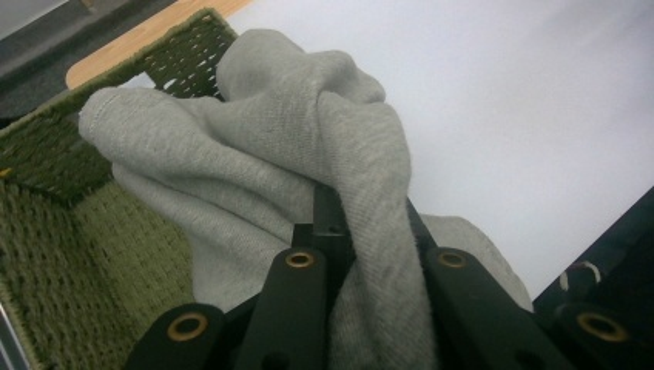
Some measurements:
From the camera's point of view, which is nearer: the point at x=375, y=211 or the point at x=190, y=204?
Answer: the point at x=375, y=211
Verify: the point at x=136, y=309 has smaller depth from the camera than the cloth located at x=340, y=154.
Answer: no
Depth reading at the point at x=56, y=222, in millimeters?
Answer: around 333 millimeters
